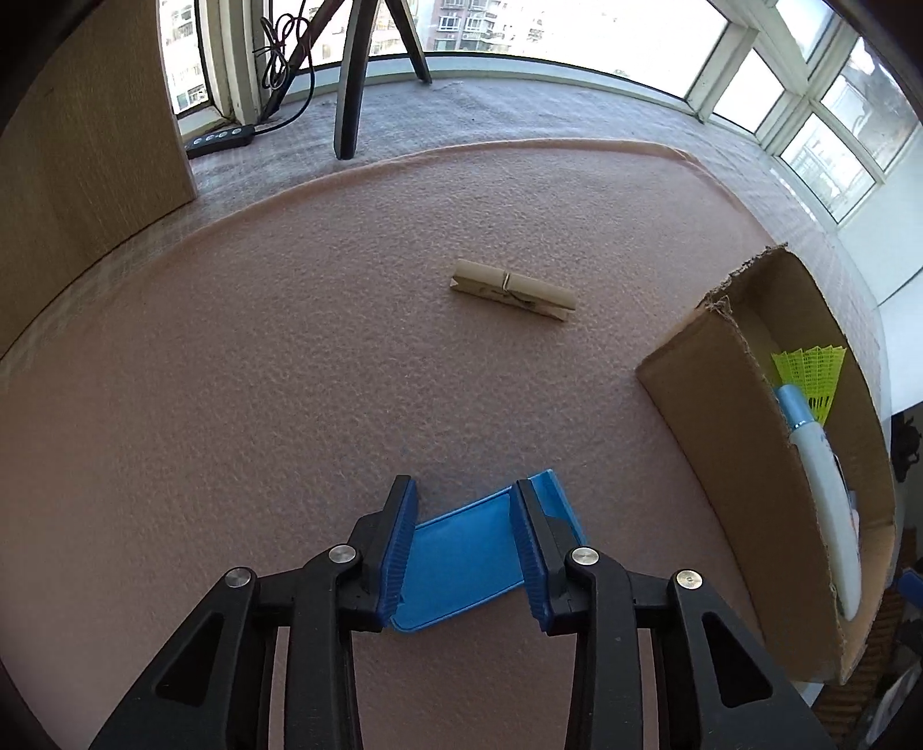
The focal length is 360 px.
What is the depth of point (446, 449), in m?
0.136
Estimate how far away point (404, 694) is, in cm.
9.7
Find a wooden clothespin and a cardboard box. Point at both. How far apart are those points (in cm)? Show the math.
Wooden clothespin: at (488, 282), depth ≈ 15.6 cm
Cardboard box: at (713, 376), depth ≈ 11.9 cm
Offset across the image ≈ 10.0 cm
Depth offset = 15.6 − 11.9 = 3.7 cm
Total distance = √(offset across the image² + depth offset²) = √(10.0² + 3.7²) = 10.7 cm
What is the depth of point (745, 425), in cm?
11.0
